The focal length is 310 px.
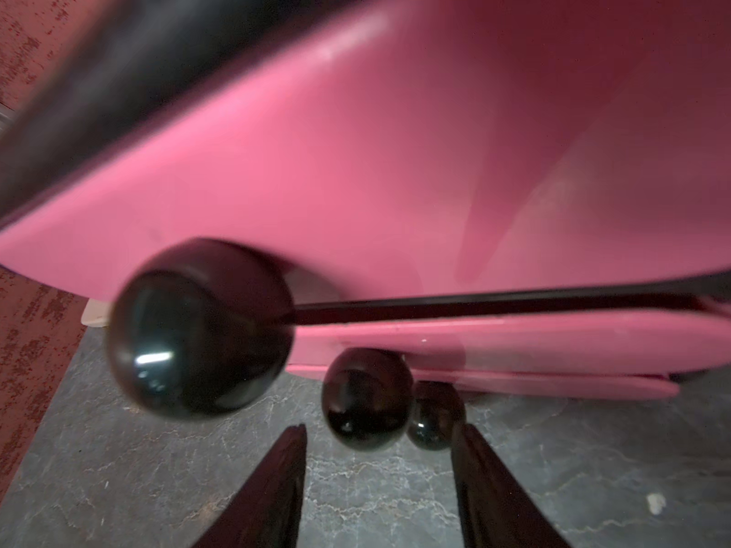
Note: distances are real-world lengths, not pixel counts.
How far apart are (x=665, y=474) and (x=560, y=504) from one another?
0.043 meters

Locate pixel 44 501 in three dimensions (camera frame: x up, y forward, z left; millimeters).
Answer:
(-237, 359, 358)

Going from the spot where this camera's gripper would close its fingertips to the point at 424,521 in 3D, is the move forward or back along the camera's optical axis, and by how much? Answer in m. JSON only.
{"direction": "forward", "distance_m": 0.066}

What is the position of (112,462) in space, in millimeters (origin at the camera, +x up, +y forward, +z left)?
(-178, 322, 256)

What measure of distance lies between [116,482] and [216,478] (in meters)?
0.144

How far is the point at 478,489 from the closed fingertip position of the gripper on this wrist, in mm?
35

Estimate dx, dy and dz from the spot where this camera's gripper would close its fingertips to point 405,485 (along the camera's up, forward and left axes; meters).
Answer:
(-0.061, 0.076, -0.019)

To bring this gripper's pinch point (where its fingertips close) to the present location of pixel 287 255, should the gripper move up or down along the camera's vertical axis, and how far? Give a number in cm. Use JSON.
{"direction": "up", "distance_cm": 5.2}

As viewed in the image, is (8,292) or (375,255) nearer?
(375,255)

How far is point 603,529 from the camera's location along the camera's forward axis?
0.127 metres

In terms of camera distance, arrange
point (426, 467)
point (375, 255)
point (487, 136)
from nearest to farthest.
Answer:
1. point (487, 136)
2. point (375, 255)
3. point (426, 467)

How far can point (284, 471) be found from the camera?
7.6 centimetres

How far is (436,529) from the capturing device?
6.21 inches

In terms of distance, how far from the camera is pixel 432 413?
134 mm

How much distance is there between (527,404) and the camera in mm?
157

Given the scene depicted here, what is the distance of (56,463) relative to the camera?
14.83 inches

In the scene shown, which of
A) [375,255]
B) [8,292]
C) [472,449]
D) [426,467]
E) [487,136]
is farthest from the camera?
[8,292]

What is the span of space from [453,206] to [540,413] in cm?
15.2

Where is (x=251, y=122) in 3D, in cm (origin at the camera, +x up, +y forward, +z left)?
(1.7, 3.7, 1.3)

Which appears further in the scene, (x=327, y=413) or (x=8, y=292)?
(x=8, y=292)

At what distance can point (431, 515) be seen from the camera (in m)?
0.161

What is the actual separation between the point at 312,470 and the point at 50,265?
17.8 centimetres

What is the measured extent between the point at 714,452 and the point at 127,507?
0.406 metres

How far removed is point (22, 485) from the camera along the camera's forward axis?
15.72 inches

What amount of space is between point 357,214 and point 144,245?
47 millimetres

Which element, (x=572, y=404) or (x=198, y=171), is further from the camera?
(x=572, y=404)

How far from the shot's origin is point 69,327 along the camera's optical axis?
52.6 cm
